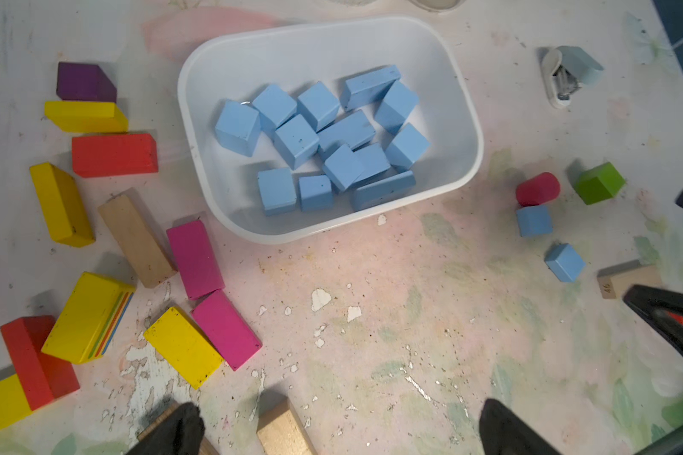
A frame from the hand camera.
The real-world width of the blue cube at pixel (565,262) is close to 1.4 in.
The overall length of the yellow brick at pixel (173,334) works out to 2.4 in.
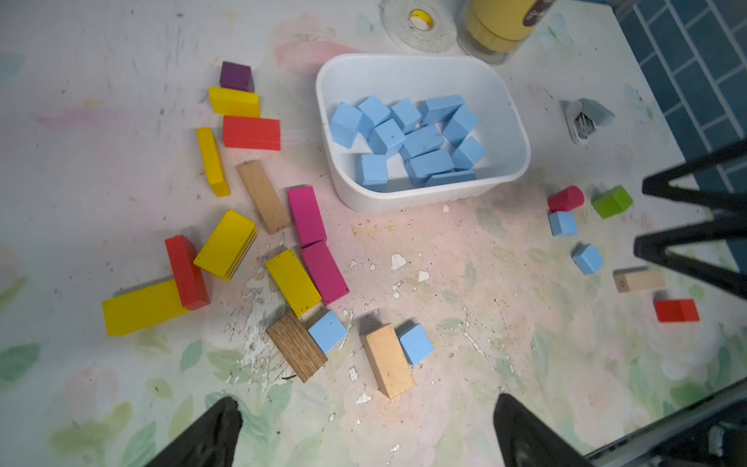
The overall length of the brown wooden block at pixel (289,334) works out to 2.3 in.
